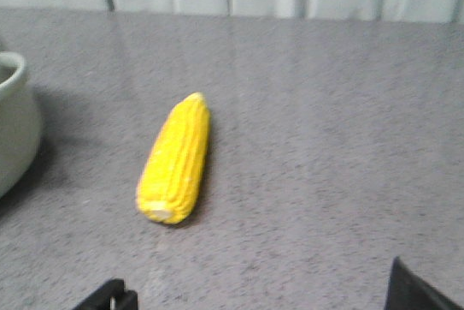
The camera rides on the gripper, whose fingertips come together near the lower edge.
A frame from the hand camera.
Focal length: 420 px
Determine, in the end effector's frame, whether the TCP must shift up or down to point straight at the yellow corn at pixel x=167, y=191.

Down

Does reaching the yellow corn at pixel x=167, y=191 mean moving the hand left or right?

Left

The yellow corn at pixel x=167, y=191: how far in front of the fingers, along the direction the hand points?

23.5 cm

